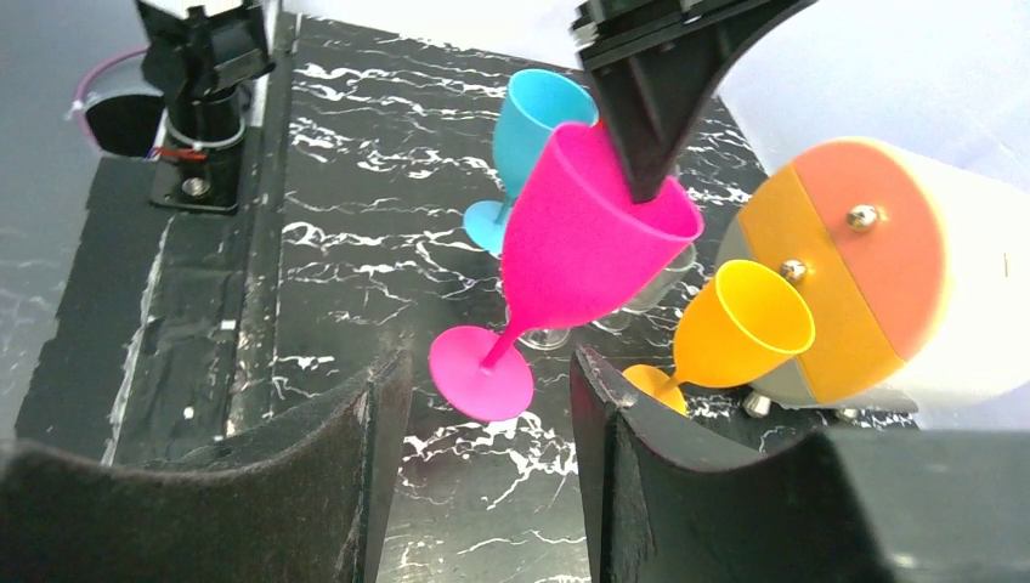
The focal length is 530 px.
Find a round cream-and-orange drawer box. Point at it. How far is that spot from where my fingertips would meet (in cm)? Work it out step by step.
Where the fingertips would meet: pixel (488, 359), depth ≈ 14.9 cm
Round cream-and-orange drawer box: pixel (892, 231), depth ≈ 40.2 cm
Forward = object depth - fingertip depth = 40.2 - 14.9 = 25.3 cm
Right of the fingertips ≈ 29.8 cm
Down from the fingertips ≈ -6.8 cm
Straight-line distance = √(forward² + right² + down²) = √(25.3² + 29.8² + (-6.8)²) = 39.7 cm
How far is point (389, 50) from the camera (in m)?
0.698
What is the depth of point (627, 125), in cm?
26.4
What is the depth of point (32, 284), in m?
0.384
